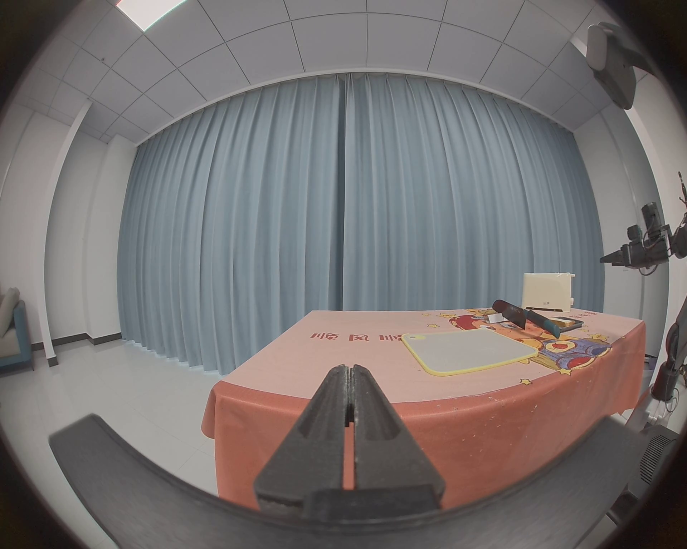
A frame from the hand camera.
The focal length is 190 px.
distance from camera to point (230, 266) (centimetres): 131
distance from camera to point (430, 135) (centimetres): 122
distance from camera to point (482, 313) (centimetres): 61
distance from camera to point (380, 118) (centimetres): 126
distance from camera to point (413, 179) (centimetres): 123
